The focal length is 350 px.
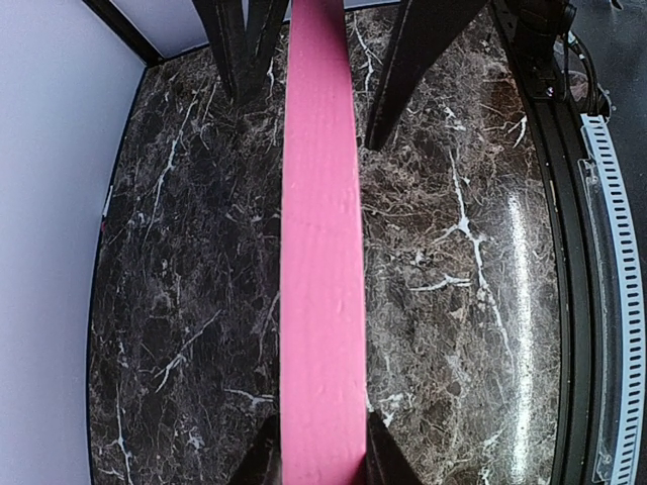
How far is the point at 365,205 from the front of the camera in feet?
1.39

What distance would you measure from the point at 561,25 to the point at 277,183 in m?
0.45

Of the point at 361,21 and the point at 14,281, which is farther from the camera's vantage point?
the point at 361,21

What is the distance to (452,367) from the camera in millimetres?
347

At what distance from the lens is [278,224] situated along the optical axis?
17.79 inches

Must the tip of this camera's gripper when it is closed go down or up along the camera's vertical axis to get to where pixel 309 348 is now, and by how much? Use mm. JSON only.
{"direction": "up", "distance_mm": 31}

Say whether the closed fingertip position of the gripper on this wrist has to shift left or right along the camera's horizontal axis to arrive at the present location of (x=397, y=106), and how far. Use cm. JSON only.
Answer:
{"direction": "right", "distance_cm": 2.1}

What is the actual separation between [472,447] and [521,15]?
0.53 metres

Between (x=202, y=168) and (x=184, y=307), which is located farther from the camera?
(x=202, y=168)

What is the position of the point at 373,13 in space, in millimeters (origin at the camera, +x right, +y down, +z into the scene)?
(102, -401, 508)

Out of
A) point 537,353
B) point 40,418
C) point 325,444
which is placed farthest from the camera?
point 40,418

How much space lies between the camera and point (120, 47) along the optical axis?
60.5cm

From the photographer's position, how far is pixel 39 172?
0.45 metres

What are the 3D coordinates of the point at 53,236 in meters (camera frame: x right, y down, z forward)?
(-0.448, -0.012, 0.477)

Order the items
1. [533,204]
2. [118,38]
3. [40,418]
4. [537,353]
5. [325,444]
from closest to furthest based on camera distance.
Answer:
1. [325,444]
2. [537,353]
3. [533,204]
4. [40,418]
5. [118,38]

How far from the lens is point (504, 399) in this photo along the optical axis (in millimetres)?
318

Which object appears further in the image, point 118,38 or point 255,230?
point 118,38

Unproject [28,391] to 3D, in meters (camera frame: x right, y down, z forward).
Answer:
(-0.460, 0.238, 0.389)

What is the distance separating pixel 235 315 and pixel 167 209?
0.21 meters

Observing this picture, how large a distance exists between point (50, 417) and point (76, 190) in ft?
1.34

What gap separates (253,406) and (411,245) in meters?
0.28

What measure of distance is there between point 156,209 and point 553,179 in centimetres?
58.3

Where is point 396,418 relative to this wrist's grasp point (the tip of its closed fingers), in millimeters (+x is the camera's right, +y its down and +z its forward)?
(90, 143, 257)

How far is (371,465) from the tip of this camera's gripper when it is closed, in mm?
28

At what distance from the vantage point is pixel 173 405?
0.43 metres

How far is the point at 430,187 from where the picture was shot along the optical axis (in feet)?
1.33

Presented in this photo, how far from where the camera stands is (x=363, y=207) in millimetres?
424
